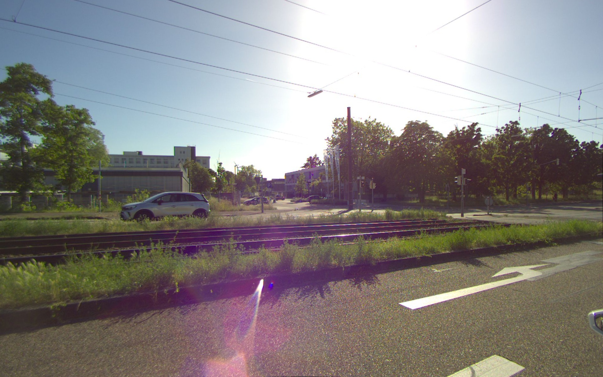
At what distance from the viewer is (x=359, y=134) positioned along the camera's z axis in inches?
2360

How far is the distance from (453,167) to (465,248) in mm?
46559

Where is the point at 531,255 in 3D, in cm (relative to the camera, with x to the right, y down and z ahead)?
(543, 149, 737)

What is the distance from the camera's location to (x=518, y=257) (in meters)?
7.26

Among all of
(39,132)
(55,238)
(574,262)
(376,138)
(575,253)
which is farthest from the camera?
(376,138)

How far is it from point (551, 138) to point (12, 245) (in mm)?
72478

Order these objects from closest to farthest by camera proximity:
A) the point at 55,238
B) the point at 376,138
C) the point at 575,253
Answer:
the point at 575,253 < the point at 55,238 < the point at 376,138

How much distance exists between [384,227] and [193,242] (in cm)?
765

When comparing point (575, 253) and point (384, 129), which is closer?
point (575, 253)

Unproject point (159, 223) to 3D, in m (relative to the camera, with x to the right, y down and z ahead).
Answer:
(-5.42, 1.18, 11.58)

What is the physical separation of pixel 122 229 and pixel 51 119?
1541 centimetres

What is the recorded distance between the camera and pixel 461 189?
56724mm

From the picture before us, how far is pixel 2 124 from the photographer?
18.9 m

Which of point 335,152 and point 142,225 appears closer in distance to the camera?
point 142,225

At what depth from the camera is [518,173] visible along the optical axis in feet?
178

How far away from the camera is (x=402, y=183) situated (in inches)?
1897

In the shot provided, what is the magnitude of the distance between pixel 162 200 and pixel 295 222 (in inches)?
259

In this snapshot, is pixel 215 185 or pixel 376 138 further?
pixel 376 138

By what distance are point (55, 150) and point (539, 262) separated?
30038 mm

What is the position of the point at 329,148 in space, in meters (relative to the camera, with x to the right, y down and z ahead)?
(4.78, -7.57, 57.30)

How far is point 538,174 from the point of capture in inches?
2308

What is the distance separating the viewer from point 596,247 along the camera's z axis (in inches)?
340

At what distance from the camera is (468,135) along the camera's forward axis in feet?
146
